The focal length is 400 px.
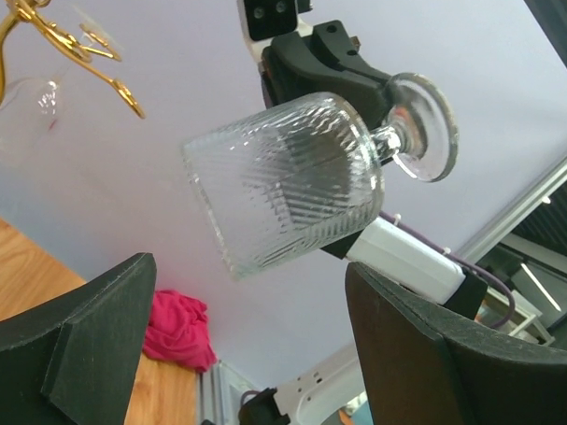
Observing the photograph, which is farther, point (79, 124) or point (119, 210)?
point (119, 210)

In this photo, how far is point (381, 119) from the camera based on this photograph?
0.729ft

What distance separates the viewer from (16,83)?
64.1 centimetres

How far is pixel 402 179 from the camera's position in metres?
0.831

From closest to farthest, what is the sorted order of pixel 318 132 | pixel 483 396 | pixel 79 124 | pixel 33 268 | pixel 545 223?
pixel 483 396, pixel 318 132, pixel 33 268, pixel 79 124, pixel 545 223

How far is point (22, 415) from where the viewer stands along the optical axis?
2.44 inches

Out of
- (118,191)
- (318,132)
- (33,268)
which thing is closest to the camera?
(318,132)

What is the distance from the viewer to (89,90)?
2.194 feet

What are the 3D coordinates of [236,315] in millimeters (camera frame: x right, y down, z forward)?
(-101, 218, 852)

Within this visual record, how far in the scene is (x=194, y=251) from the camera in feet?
2.596

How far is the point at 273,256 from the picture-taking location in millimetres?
166

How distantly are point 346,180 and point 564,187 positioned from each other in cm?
425.2

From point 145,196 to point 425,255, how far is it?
1.655 ft

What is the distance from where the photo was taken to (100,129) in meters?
0.690

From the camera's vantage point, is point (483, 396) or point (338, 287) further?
point (338, 287)

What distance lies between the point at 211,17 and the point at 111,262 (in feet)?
1.594

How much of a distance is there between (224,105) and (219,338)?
1.593ft

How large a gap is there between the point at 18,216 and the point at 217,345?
1.542 feet

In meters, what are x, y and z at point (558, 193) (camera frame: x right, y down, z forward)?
(2.449, -0.167, 3.793)

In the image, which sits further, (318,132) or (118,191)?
(118,191)

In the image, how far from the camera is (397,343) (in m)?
0.098

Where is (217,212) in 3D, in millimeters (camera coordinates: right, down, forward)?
(-25, 0, 152)

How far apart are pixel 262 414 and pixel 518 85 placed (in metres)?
0.765
